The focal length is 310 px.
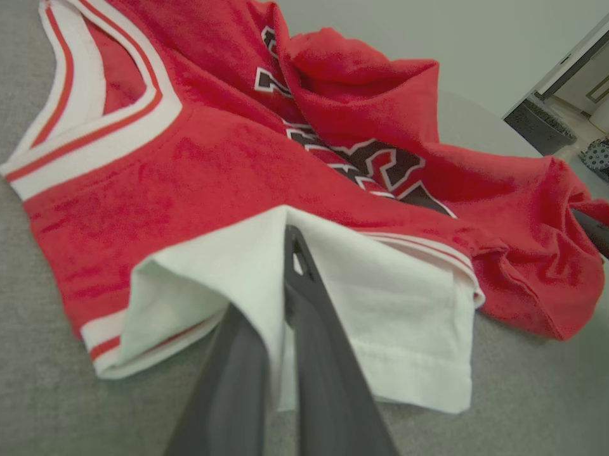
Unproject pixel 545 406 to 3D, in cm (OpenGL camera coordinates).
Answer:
(13.6, -10.1, -18.6)

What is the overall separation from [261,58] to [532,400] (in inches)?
9.74

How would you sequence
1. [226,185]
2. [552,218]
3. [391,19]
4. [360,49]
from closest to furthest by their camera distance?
[226,185]
[360,49]
[552,218]
[391,19]

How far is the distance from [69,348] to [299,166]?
11.7 cm

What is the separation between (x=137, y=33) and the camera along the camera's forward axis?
17.0 centimetres

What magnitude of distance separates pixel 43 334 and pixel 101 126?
83mm

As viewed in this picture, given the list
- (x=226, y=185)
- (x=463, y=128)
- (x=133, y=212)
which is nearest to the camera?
(x=133, y=212)

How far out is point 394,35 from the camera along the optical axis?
713 millimetres

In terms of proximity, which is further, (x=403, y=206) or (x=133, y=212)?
(x=403, y=206)

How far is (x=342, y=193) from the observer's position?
159 mm

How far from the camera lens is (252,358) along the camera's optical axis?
6.1 centimetres

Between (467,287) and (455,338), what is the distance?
22 millimetres

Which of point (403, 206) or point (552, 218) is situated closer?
point (403, 206)

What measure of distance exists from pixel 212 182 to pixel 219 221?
0.02 metres

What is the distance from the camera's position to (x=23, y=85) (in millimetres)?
127

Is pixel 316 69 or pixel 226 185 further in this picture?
pixel 316 69

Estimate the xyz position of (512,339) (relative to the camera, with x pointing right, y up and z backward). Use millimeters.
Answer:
(124, -67, -197)

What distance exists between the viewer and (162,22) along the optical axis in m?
0.17

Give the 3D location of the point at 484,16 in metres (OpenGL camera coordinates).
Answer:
(0.431, 0.506, -0.752)

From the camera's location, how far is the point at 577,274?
0.711 ft

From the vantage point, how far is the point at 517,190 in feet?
0.73

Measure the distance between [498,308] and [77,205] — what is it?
0.719 feet

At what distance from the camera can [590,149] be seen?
2.55m
